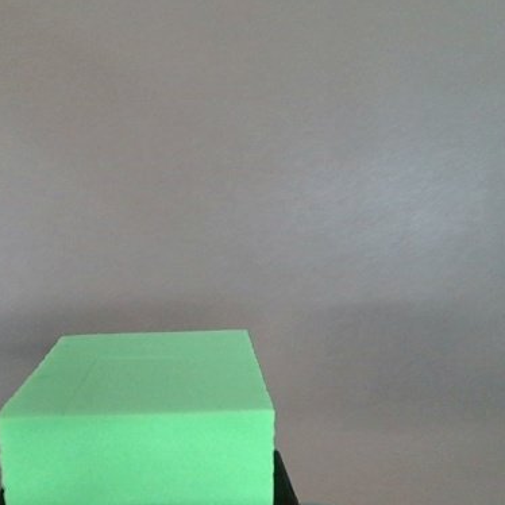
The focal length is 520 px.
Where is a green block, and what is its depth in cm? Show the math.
Pixel: (137, 436)
Edge pixels: (2, 466), (272, 466)
Size in pixels = 272 − 2 = 270 px
Actual size ≈ 6.0 cm
Distance from the camera = focal length × actual size ÷ size in pixels = 520 × 6.0 ÷ 270 = 11.6 cm
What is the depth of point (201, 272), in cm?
31.8
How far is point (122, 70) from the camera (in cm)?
32.0
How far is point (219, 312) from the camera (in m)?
0.317
